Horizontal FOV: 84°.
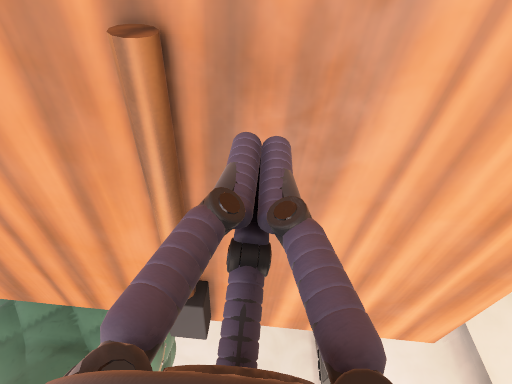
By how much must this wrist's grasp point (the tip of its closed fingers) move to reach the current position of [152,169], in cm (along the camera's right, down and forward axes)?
(-6.2, -0.1, 3.6)

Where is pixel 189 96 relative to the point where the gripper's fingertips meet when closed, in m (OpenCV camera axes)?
(-0.039, -0.040, 0.027)

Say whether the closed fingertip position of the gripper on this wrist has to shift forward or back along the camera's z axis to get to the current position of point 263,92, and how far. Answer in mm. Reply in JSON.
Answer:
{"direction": "forward", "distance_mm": 22}

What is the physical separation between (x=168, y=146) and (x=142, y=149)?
0.046 ft

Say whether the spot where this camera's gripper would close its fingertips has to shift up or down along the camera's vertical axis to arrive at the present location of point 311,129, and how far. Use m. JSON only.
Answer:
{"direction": "up", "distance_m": 0.024}

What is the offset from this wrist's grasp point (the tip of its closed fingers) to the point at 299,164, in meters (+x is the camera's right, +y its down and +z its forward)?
(0.027, -0.005, 0.054)

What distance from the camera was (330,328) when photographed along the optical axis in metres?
0.062

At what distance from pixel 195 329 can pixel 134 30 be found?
299mm

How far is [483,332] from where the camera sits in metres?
1.332

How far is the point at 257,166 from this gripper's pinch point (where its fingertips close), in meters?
0.013

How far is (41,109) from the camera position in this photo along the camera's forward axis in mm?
169

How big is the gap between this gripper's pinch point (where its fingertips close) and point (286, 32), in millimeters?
63

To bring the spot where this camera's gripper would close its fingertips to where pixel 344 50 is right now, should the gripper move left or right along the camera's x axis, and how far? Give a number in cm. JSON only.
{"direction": "right", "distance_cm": 4.1}

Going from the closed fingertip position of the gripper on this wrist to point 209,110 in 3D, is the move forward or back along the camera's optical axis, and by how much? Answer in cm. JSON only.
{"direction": "forward", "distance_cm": 3.2}

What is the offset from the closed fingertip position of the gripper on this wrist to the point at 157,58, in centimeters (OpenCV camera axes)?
(-4.7, -4.9, 0.0)

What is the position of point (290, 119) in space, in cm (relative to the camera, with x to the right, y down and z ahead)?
(2.0, -4.2, 16.2)

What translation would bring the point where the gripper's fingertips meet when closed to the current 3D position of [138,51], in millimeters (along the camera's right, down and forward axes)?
(-52, -48, -8)

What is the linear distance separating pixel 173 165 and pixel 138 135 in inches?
1.10

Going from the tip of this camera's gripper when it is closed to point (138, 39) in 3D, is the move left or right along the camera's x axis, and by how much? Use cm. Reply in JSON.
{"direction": "left", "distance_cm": 5.1}

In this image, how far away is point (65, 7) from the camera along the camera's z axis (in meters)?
0.130
